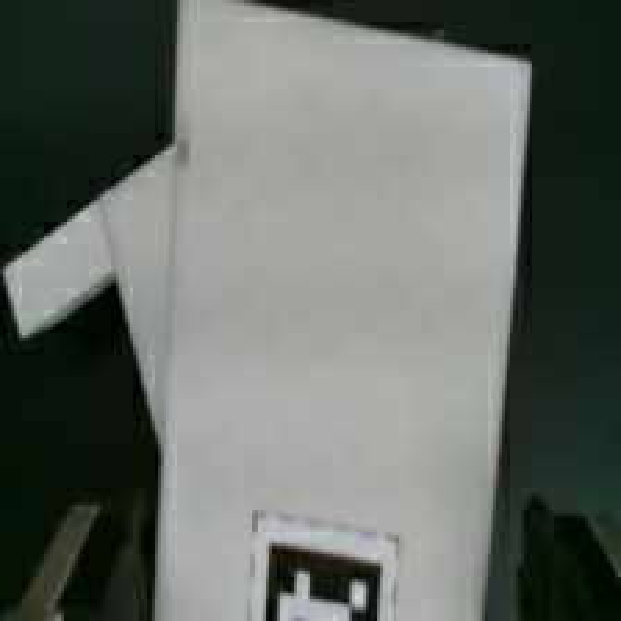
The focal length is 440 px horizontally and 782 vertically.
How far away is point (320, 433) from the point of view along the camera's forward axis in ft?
0.247

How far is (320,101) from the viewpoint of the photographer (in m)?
0.073

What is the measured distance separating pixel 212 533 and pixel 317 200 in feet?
0.120

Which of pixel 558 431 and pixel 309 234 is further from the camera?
pixel 558 431

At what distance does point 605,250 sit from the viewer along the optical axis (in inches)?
9.43

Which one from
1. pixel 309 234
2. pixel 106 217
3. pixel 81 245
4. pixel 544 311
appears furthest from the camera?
pixel 544 311

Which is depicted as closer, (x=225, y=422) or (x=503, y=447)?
(x=225, y=422)

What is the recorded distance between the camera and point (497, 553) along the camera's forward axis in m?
0.248

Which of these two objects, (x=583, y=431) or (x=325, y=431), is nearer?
(x=325, y=431)

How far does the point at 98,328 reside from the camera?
0.237 metres

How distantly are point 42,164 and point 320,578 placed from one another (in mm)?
222

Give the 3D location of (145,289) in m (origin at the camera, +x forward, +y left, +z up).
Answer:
(0.102, 0.039, 0.002)

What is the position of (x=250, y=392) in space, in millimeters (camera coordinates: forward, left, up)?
(74, 11, -8)

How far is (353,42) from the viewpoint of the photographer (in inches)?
2.84

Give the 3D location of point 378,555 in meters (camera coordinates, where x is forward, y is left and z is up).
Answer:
(0.077, -0.011, -0.025)

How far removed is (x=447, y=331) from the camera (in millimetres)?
76

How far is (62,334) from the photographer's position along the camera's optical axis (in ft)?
0.776

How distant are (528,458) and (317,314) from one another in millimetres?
213

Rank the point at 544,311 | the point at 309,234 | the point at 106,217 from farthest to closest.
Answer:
the point at 544,311 → the point at 106,217 → the point at 309,234

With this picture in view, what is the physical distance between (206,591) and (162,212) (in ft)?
0.163

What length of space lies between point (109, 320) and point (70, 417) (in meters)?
0.037

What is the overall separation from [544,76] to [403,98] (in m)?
0.200

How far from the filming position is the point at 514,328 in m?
0.241
